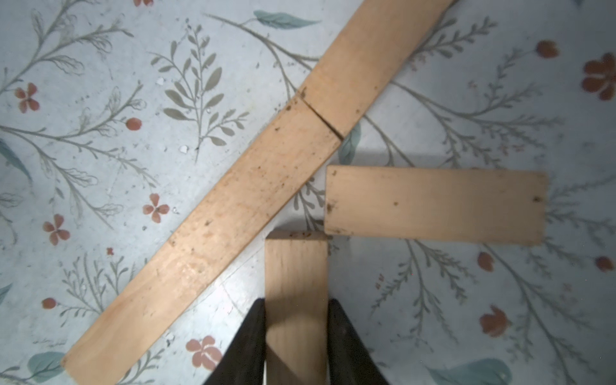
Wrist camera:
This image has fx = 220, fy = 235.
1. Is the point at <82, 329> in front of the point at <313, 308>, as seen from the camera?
no
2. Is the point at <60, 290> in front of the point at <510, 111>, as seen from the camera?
no
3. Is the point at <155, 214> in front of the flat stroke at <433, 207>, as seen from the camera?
no
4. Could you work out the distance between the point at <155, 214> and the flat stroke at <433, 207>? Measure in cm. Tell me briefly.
approx 12.1 centimeters
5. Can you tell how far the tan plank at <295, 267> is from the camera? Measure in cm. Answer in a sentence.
It's roughly 8.3 centimeters from the lens.
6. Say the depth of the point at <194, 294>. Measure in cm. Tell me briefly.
About 9.0 centimeters from the camera.
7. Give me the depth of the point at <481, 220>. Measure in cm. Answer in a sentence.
The camera is 7.8 centimeters from the point at <481, 220>.
